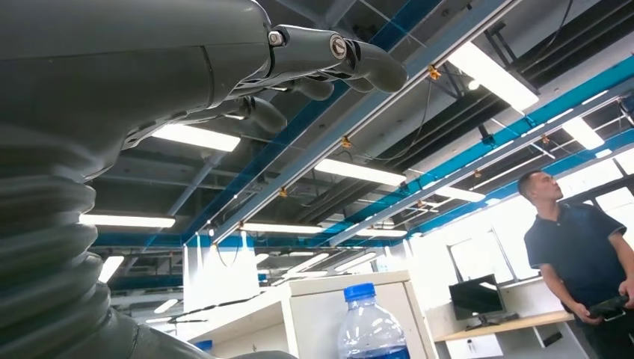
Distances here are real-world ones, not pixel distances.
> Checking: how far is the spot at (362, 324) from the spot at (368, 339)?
approx 1.4 centimeters
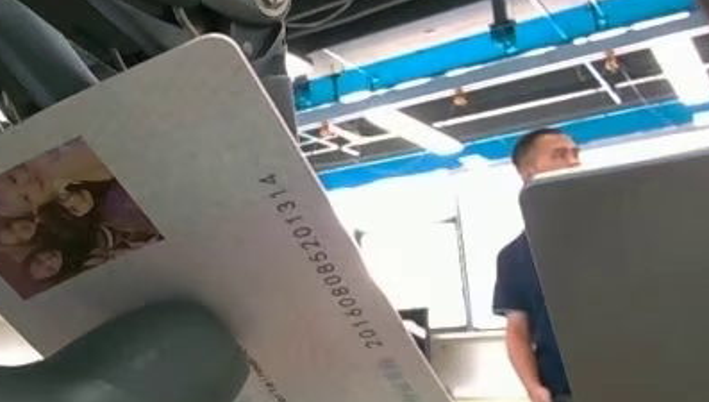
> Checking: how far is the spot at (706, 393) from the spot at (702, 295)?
approx 2.4 centimeters
